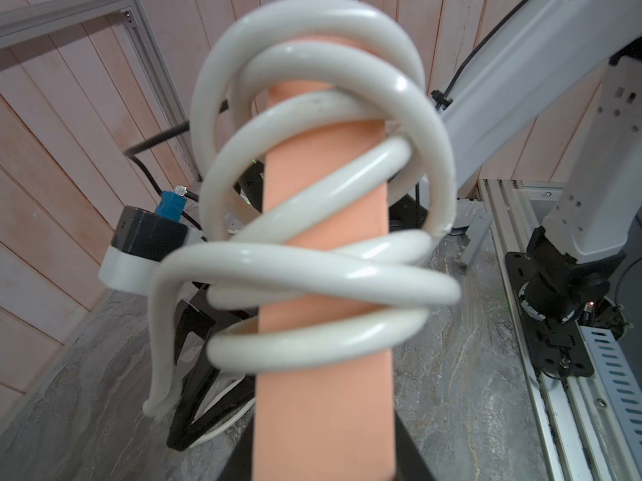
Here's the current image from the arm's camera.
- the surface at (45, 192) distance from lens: 45.9 centimetres.
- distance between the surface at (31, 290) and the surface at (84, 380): 15.7 centimetres.
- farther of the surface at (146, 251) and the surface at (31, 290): The surface at (31, 290).
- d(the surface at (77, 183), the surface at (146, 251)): 48.8 centimetres.
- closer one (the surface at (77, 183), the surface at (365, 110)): The surface at (365, 110).
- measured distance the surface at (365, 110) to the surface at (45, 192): 60.1 centimetres.
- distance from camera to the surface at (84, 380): 43.4 centimetres.
